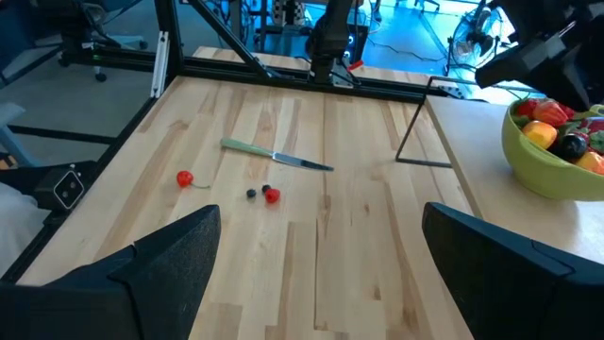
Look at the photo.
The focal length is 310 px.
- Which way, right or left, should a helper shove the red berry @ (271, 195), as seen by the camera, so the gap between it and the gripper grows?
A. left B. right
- A.
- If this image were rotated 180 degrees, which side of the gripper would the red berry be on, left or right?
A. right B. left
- A.
